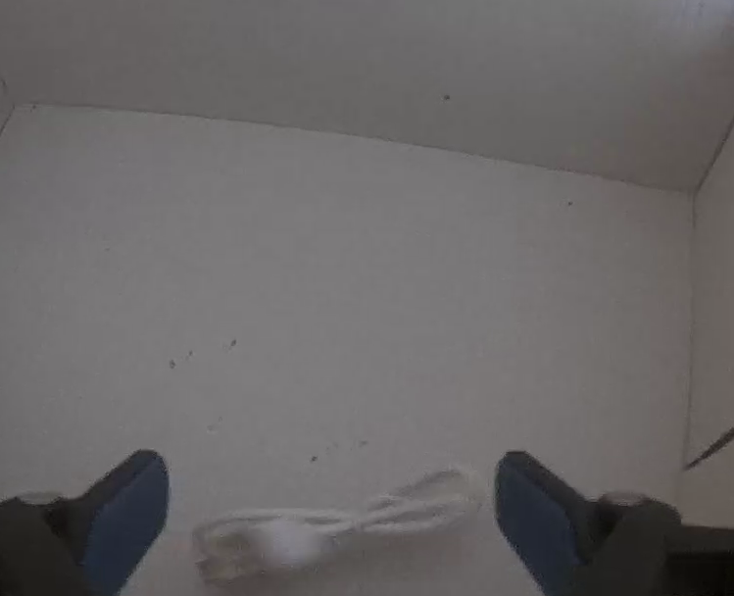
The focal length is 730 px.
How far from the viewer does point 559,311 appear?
22.5 centimetres

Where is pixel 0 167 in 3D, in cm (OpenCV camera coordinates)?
(-14.5, -5.2, 26.1)

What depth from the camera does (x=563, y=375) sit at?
21.6cm

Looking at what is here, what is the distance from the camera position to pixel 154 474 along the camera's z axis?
0.399ft

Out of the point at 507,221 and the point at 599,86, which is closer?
the point at 599,86

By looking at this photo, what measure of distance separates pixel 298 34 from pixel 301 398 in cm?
11.3

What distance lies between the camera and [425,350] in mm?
222

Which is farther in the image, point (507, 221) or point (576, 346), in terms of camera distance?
point (507, 221)

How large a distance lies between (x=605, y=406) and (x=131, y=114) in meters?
0.202

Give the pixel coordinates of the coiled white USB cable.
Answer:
(333,527)

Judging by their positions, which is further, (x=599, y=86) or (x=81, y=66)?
(x=81, y=66)

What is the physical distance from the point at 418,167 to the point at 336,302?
5.9 cm

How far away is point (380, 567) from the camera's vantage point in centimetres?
19.1

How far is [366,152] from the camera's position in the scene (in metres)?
0.254

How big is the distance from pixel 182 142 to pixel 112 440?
0.113m

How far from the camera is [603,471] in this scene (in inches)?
7.96

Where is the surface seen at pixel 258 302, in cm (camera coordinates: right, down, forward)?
(-3.5, 0.1, 23.0)

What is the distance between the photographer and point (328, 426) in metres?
0.212
